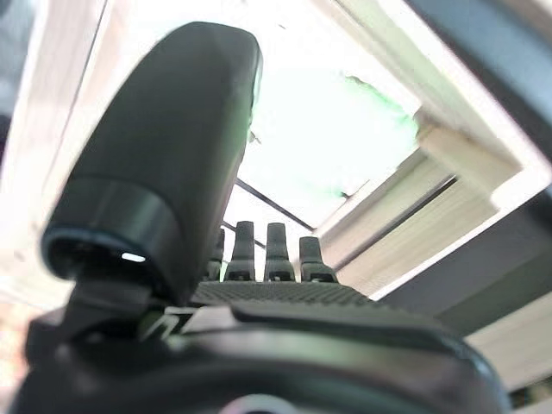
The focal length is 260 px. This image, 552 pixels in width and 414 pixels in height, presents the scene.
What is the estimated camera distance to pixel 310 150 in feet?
1.084

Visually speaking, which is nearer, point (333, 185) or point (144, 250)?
point (144, 250)

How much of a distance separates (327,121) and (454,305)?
0.234 meters

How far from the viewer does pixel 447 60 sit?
177 mm

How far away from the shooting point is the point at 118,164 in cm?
5.3

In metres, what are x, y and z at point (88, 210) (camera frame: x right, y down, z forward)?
(-0.031, 0.001, 0.049)

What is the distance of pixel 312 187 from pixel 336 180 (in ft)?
0.108

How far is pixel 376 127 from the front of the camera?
30.7 centimetres

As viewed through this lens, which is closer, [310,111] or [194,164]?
[194,164]

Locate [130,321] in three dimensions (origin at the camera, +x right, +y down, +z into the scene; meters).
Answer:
(-0.024, 0.022, 0.051)

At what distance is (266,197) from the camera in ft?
1.225

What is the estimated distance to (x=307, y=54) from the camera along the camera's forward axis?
0.912ft

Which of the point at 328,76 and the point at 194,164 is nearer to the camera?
the point at 194,164

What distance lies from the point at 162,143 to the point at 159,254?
0.023 metres

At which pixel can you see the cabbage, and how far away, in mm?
[328, 139], 320 mm

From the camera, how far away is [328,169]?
344mm

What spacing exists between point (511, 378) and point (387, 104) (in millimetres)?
271

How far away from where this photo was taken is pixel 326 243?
39.8 centimetres
